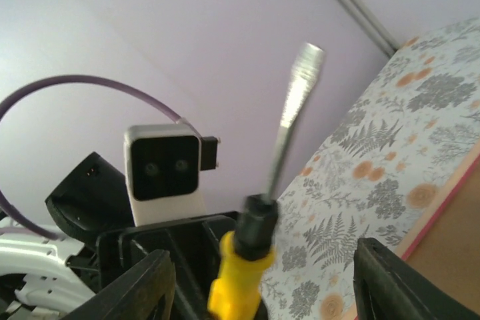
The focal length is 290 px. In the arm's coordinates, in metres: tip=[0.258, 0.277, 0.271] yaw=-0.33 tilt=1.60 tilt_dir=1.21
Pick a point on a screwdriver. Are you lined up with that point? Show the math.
Screwdriver: pixel (247, 248)
Where the gripper would land if it went straight down: (251, 264)
Gap right in the image ≈ 0.005 m
Gap up in the image ≈ -0.002 m
Image right, in the arm's axes = (cos(yaw), sin(yaw)) = (cos(-0.33), sin(-0.33)) = (0.946, -0.324)
Image up, in the arm's axes = (-sin(yaw), cos(yaw)) = (0.324, 0.946)
Move = gap right × image right + gap up × image up = 0.005 × (0.946, -0.324) + (-0.002) × (0.324, 0.946) = (0.004, -0.004) m
Goal = tip + move = (0.258, 0.277) + (0.004, -0.004) = (0.262, 0.273) m
Length of the move = √(0.004² + (-0.004)²) = 0.006 m
Lined up (within 0.02 m)? 0.006 < 0.02, so yes
